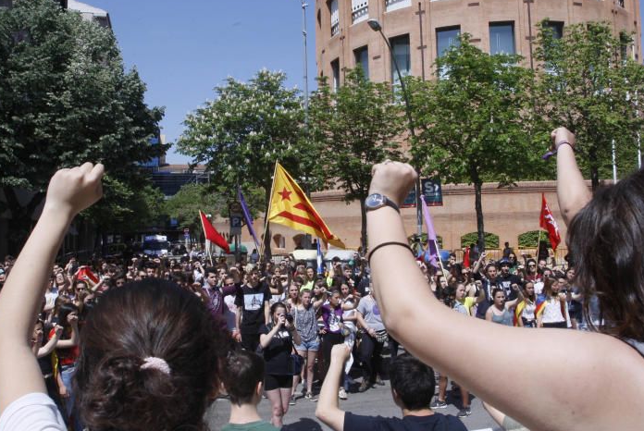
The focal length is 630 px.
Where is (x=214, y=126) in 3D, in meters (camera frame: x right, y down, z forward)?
(-5.04, -4.17, 29.14)

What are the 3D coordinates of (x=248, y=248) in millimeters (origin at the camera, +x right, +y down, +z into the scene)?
(-6066, 2689, 51794)

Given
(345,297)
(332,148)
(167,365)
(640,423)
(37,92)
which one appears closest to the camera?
(640,423)

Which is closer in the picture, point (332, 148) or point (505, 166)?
point (505, 166)

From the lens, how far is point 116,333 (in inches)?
53.1

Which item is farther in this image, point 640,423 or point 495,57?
point 495,57

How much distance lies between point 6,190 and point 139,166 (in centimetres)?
543

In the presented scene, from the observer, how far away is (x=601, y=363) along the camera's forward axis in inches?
43.1

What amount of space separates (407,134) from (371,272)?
40702 mm

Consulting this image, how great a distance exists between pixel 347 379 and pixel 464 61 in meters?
18.0

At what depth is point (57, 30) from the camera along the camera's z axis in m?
25.5

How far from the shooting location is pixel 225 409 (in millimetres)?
8614

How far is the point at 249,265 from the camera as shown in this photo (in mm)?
20201

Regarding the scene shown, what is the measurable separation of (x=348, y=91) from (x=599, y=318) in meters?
29.1

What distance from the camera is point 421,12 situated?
132ft

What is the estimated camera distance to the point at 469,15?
39346mm

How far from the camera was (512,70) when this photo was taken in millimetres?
26125

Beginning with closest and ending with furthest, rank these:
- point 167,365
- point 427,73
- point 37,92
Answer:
point 167,365, point 37,92, point 427,73

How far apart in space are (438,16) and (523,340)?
136 feet

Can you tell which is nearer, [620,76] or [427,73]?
[620,76]

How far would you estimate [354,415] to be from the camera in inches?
129

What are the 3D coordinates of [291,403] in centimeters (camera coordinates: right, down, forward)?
(-47, 285, 964)

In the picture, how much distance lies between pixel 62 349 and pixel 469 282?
886 cm
